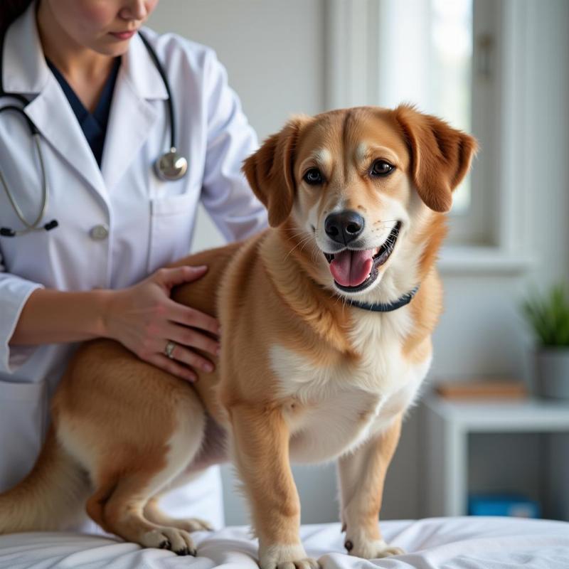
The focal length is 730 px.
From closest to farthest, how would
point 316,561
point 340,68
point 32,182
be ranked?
point 316,561 < point 32,182 < point 340,68

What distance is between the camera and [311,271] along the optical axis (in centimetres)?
112

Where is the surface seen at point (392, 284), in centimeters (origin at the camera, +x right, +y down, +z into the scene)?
(17, 0, 114)

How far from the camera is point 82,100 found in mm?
1384

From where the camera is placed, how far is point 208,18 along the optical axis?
2.30 m

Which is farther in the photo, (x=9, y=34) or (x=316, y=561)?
(x=9, y=34)

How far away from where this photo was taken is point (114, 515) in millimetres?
1218

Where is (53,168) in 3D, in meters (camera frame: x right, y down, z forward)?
(-0.41, -0.21, 1.30)

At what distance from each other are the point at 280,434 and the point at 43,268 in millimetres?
555

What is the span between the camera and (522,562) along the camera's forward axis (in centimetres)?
101

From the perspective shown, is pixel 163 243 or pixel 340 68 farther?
pixel 340 68

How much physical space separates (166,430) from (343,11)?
5.18 ft

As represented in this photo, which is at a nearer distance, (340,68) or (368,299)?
(368,299)

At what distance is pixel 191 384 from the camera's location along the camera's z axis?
128cm

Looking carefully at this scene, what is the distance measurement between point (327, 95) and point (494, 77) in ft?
1.96

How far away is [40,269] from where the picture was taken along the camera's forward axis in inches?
52.6

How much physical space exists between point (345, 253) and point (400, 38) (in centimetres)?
167

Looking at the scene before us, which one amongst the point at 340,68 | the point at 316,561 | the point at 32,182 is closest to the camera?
the point at 316,561

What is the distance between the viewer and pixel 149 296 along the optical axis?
4.10 ft

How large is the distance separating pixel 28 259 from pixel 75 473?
1.30 ft

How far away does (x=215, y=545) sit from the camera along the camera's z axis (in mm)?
1171

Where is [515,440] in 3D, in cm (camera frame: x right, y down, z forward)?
(78, 53, 250)

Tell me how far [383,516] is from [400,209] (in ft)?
5.50
